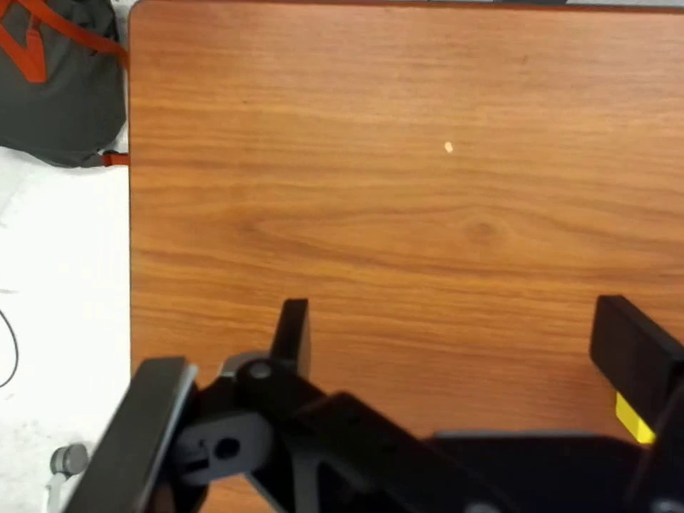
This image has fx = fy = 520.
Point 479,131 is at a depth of eleven inches.
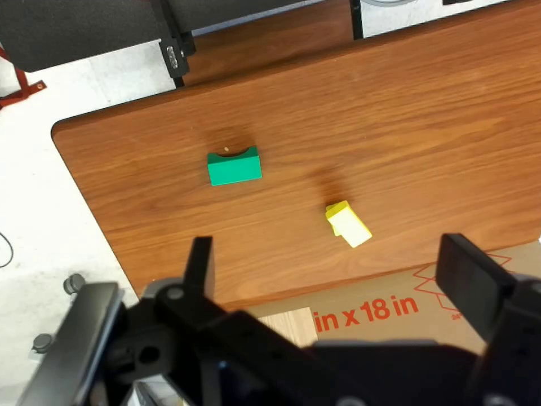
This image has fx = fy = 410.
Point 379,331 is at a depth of twenty-three inches.
